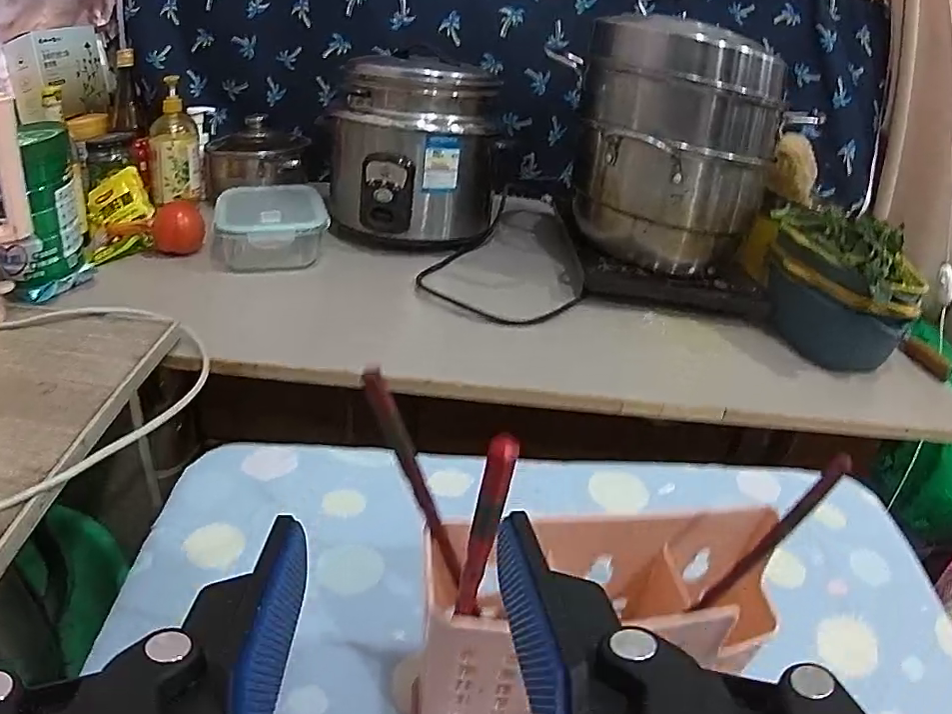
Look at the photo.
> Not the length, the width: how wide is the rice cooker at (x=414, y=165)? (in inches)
8.9 in.
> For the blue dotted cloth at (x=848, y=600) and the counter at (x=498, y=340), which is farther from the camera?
The counter.
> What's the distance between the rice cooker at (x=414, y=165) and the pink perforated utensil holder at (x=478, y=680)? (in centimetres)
65.9 cm.
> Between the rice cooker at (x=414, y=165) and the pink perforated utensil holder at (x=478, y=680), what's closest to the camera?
The pink perforated utensil holder.
